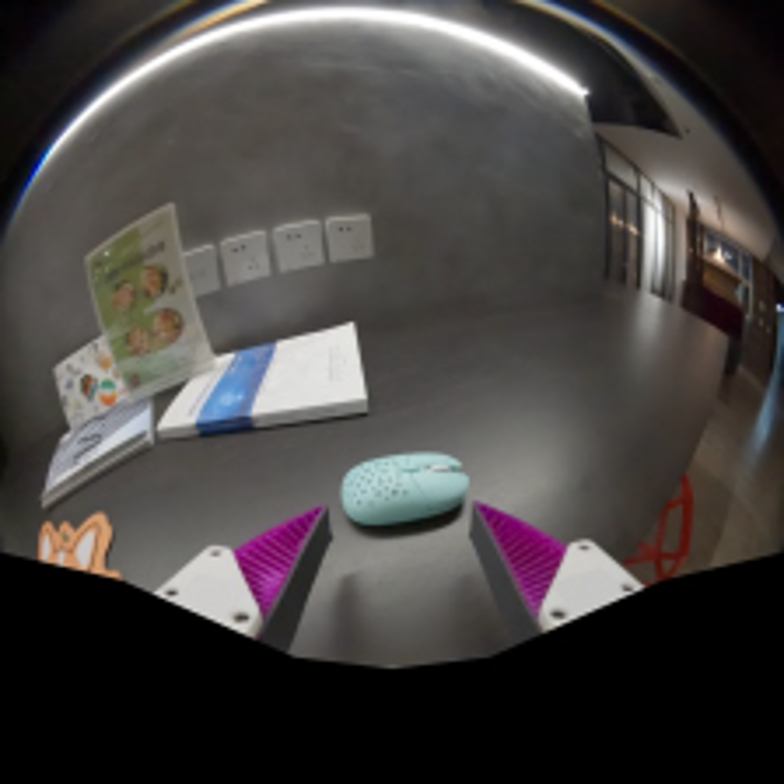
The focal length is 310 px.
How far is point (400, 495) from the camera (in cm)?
21.7
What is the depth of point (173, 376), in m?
0.439
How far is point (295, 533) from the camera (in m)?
0.126
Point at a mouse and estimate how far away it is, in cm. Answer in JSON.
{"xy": [397, 488], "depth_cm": 22.0}
